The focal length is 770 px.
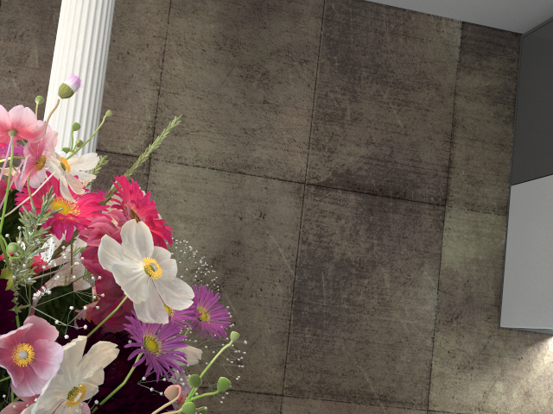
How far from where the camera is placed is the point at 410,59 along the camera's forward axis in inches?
155

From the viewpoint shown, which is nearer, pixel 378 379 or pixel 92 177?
pixel 92 177

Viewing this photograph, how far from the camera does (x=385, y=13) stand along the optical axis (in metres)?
3.94

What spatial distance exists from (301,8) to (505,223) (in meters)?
1.49

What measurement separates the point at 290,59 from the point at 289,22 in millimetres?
184

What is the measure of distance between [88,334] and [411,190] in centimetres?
347

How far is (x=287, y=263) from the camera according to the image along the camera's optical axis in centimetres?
362

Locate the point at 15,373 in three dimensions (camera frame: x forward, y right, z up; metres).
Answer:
(0.38, -0.13, -0.08)

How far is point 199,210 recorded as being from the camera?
11.6ft

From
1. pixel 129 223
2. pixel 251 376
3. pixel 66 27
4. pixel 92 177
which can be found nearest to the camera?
pixel 129 223

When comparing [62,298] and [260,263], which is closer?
[62,298]

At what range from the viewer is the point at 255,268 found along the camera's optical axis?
3577 millimetres

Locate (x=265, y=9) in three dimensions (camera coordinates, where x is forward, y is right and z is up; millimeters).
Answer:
(3761, -55, 955)

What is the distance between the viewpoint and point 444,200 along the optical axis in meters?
3.90

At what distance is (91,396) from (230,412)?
3.13 m

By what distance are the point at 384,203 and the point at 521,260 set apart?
0.71 m

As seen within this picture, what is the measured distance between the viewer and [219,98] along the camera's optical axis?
11.9ft

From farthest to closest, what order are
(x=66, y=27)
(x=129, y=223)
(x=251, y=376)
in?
1. (x=251, y=376)
2. (x=66, y=27)
3. (x=129, y=223)

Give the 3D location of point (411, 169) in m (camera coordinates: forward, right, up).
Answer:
(3.87, 0.66, 0.18)

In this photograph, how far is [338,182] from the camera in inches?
148

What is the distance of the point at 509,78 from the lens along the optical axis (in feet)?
13.4

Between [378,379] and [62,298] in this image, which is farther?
[378,379]

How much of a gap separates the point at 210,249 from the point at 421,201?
109 centimetres
